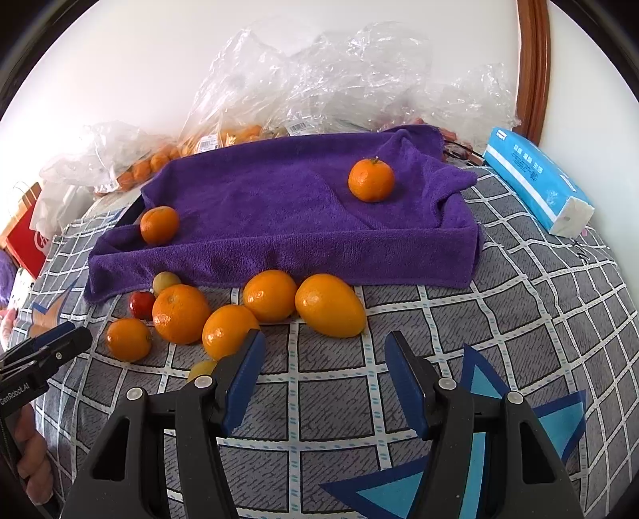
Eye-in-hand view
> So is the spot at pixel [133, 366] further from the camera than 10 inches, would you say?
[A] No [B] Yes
[A] No
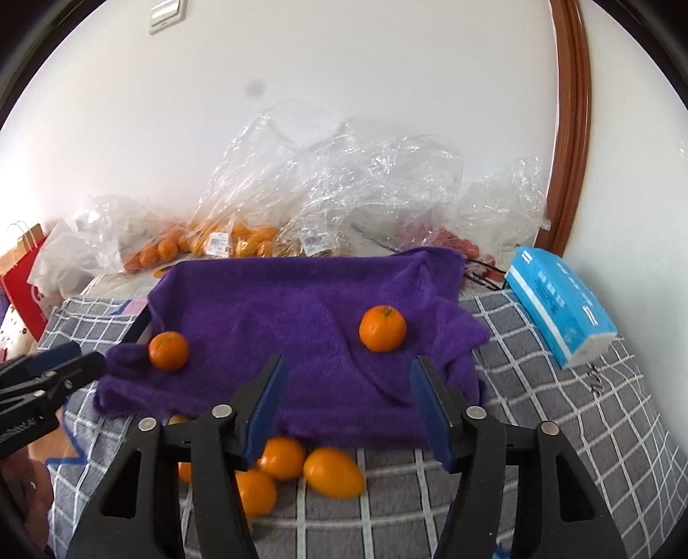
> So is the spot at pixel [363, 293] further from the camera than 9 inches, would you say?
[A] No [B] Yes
[B] Yes
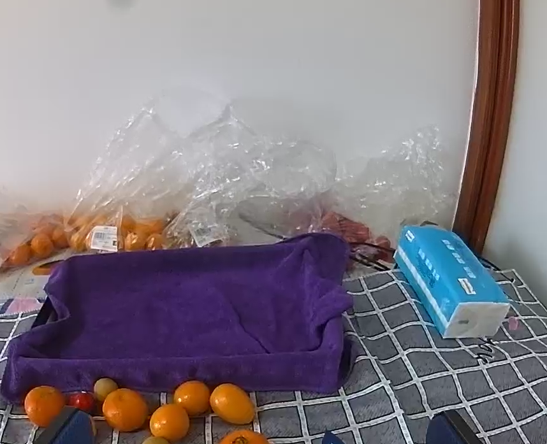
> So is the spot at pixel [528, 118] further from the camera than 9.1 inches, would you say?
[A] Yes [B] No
[A] Yes
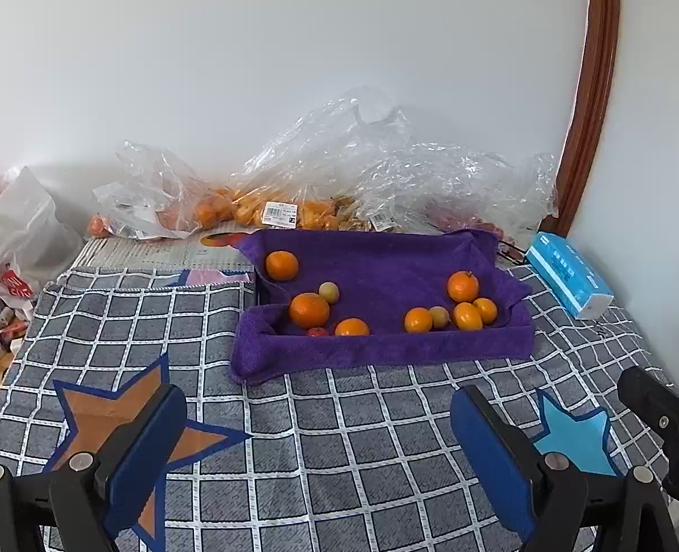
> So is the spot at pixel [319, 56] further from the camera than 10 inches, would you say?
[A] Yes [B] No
[A] Yes
